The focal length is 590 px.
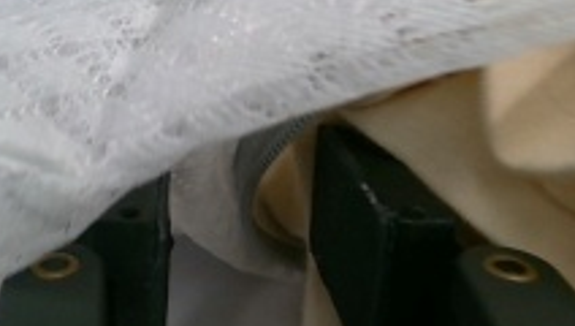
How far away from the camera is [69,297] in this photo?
6.2cm

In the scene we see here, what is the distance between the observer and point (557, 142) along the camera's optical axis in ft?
0.274

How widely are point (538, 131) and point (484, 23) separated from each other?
17 mm

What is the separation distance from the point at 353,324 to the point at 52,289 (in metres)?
0.041

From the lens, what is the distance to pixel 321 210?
0.312ft

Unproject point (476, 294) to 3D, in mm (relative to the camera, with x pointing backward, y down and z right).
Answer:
(-69, 14, 20)

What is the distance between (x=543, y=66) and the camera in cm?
8.8

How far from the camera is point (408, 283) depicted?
76 mm

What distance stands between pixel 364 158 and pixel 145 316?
0.039m

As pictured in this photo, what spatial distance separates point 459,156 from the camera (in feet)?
0.290

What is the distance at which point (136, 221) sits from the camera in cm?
7.6

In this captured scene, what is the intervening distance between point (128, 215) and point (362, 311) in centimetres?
3.3

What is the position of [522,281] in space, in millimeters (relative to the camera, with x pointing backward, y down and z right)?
(-73, 13, 26)

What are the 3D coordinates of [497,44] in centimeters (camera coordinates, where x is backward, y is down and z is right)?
(-7.8, -1.5, 2.5)

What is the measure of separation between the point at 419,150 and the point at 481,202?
0.011 metres

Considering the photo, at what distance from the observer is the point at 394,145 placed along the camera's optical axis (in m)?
0.091

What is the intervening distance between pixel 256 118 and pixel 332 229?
0.021 meters

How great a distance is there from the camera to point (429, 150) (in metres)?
0.089
